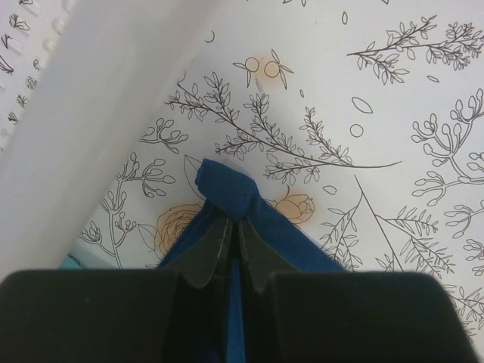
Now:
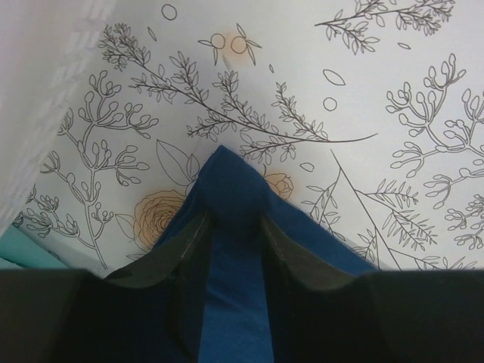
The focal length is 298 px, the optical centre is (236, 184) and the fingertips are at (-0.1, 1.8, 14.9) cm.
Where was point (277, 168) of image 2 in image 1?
[300, 189]
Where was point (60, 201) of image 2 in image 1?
[86, 208]
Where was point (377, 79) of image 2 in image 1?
[405, 109]
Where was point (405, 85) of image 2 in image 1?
[432, 116]
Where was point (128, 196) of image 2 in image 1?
[152, 207]
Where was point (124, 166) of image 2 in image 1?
[151, 178]
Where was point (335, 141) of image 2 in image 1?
[359, 166]
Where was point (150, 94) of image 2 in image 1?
[182, 111]
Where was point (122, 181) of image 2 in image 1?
[147, 193]
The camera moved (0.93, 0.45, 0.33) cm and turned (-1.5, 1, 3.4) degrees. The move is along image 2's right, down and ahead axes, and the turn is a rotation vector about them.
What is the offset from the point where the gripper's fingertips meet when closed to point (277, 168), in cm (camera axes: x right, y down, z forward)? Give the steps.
In image 1: (300, 189)
Lens distortion: small
With the camera's turn undone = (300, 189) rotated by (1.5, -1, -3.4) degrees = (295, 178)
Shift in x = 295 − 277 = 18 px
Pixels from centre = 295 − 236 = 59 px
Depth = (focal length × move right − pixels from centre × move ahead) / shift = (298 × 0.93 − 59 × 0.33) / 18 = (277.14 − 19.47) / 18 = 257.67 / 18 = 14.3 cm
Right of the camera = (x − centre x) × depth / focal length = (277 − 236) × 14.3 / 298 = 2.0 cm
Down from the camera = (y − centre y) × depth / focal length = (168 − 184) × 14.3 / 298 = -0.8 cm
From the fingertips = (right, down, depth) − fingertips = (2.0, -0.8, 14.3) − (-0.1, 1.8, 14.9) = (2.1, -2.6, -0.6) cm
Between the fingers? no
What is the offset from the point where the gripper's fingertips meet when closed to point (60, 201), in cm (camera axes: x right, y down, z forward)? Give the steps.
In image 1: (86, 208)
Lens distortion: small
With the camera's turn undone = (86, 208) rotated by (1.5, -1, -3.4) degrees = (81, 209)
Shift in x = 81 − 60 = 21 px
Pixels from centre = 81 − 236 = -155 px
Depth = (focal length × move right − pixels from centre × move ahead) / shift = (298 × 0.93 − (-155) × 0.33) / 21 = (277.14 − (-51.15)) / 21 = 328.29 / 21 = 15.6 cm
Right of the camera = (x − centre x) × depth / focal length = (60 − 236) × 15.6 / 298 = -9.2 cm
Down from the camera = (y − centre y) × depth / focal length = (201 − 184) × 15.6 / 298 = 0.9 cm
From the fingertips = (right, down, depth) − fingertips = (-9.2, 0.9, 15.6) − (-0.1, 1.8, 14.9) = (-9.1, -0.9, 0.7) cm
Between the fingers? no
